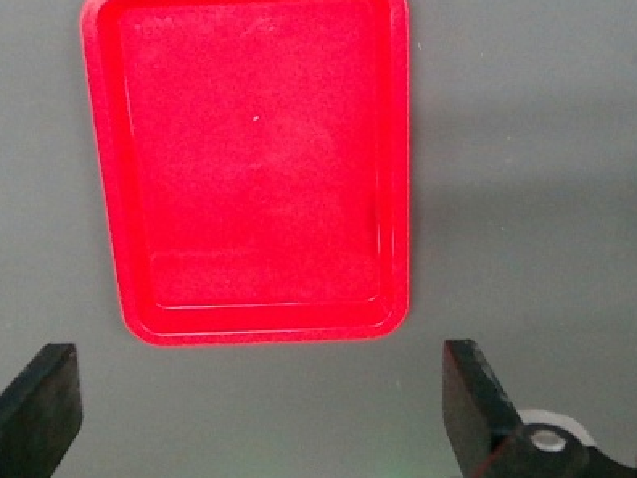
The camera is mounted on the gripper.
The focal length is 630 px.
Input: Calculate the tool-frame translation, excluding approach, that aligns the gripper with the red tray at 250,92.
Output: The gripper should go 1.4 inches left and 3.0 inches up.
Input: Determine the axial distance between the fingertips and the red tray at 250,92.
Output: 15.2 inches in the pointing direction.
